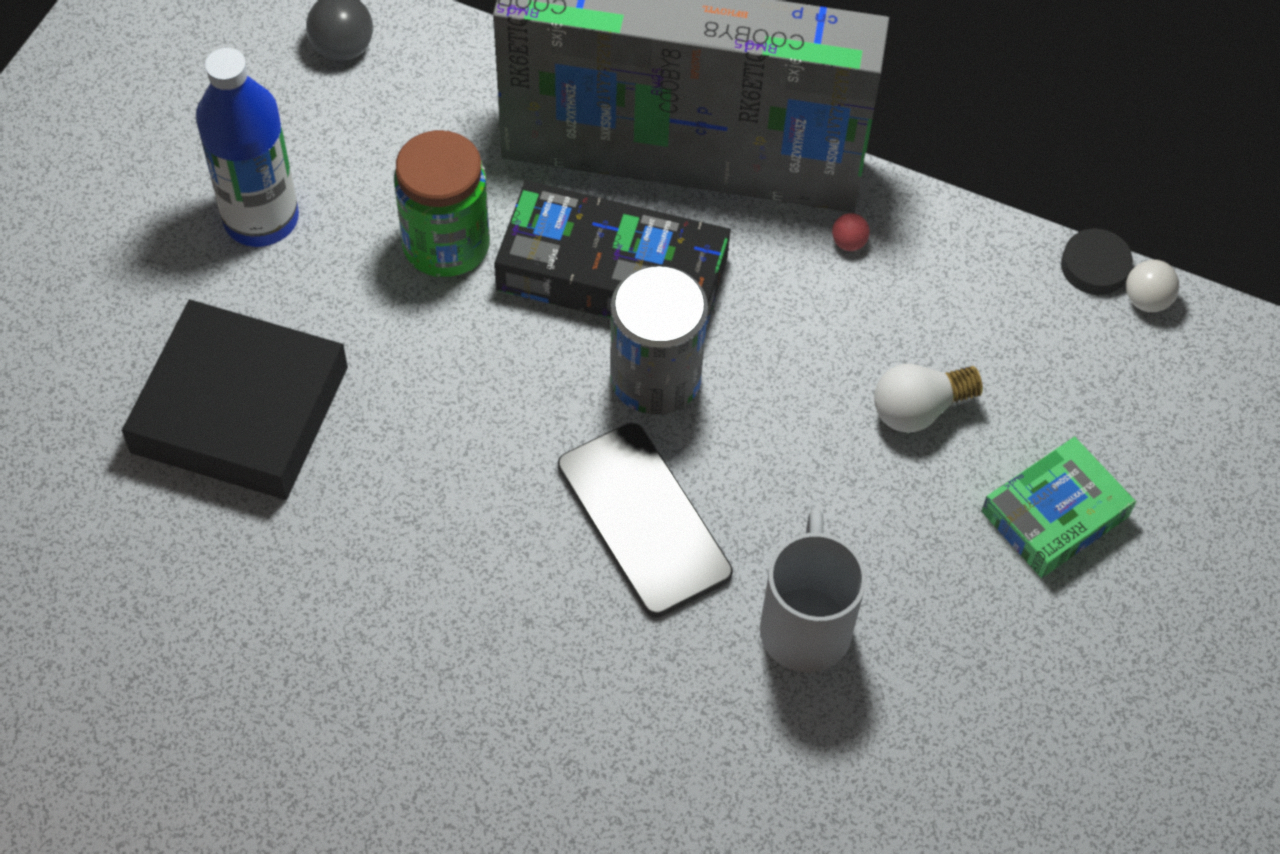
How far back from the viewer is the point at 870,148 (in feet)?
9.361

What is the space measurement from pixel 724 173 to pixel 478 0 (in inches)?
51.29

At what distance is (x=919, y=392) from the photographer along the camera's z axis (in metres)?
1.632

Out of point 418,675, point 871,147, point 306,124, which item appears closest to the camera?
point 418,675

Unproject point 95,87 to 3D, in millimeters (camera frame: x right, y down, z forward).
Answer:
(-475, -296, 1829)

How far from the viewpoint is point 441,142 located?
5.462ft

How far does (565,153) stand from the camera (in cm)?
177.7

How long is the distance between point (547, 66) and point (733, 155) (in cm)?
17.4

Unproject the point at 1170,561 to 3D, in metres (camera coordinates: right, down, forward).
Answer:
(0.410, 0.104, 1.622)

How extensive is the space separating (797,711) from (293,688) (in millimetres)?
374

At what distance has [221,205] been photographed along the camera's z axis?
171.6cm

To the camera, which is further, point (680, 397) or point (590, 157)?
point (590, 157)

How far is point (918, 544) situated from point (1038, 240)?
31.2 centimetres

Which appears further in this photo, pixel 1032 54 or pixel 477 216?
pixel 1032 54

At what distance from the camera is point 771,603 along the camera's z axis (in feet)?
4.966

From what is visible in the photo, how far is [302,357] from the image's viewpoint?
1.652m

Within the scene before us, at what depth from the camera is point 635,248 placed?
67.15 inches
